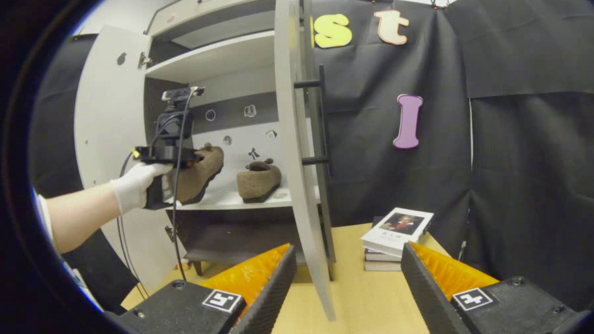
Of the table seen at [364, 319] and point [239, 139], nearest the camera position is the table seen at [364, 319].
In this image, the depth of the resting shoe seen at [259, 178] is roughly 20.9 in.
The actual distance between the table seen at [364, 319] and the resting shoe seen at [259, 178] is close to 20.1 in.
